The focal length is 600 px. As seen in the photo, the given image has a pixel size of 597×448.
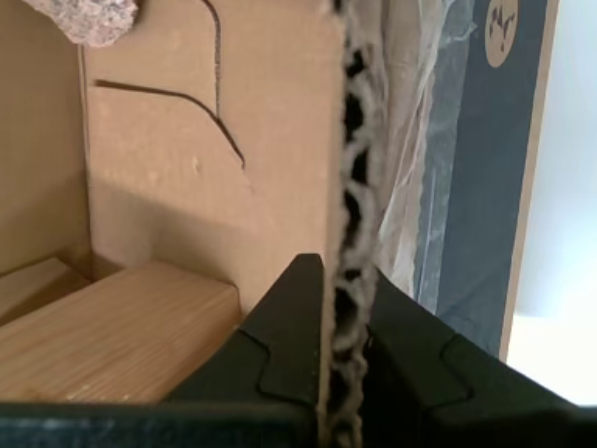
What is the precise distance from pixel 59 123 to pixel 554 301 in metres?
0.248

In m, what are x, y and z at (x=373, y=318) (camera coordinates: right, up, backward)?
(0.010, -0.012, -0.080)

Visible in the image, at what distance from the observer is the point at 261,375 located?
64mm

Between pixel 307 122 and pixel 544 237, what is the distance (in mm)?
105

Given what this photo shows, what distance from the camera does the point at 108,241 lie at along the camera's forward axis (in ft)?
1.106

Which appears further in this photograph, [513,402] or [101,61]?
[101,61]

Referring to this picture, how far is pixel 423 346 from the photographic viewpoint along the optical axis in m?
0.071

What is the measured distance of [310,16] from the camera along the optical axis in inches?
9.33

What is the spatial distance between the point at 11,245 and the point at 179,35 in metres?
0.137

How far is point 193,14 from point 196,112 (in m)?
0.045

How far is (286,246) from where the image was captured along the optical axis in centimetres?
28.0

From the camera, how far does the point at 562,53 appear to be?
0.209 meters

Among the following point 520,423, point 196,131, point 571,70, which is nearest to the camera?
point 520,423

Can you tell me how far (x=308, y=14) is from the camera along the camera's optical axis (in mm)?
238

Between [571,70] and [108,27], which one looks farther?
[108,27]

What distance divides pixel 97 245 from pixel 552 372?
24.2cm

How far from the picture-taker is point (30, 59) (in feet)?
0.928

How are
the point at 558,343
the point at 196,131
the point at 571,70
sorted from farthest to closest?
the point at 196,131 > the point at 558,343 > the point at 571,70

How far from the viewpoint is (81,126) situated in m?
0.318

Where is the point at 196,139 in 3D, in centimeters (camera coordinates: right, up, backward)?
(-4.9, 4.1, -28.5)

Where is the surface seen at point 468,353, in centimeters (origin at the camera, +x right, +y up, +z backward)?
(1.9, -1.5, -7.0)

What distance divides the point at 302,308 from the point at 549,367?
202 millimetres

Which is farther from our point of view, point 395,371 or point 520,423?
point 395,371
